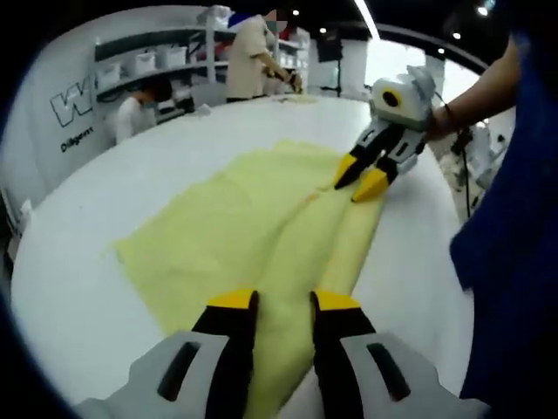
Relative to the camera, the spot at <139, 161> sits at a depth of 36.0 cm.
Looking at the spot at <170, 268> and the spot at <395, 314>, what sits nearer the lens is the spot at <395, 314>.
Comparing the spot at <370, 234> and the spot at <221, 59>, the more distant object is the spot at <221, 59>.
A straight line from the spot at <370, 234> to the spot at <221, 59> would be 305.6 cm long.
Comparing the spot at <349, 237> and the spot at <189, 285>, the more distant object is the spot at <349, 237>.
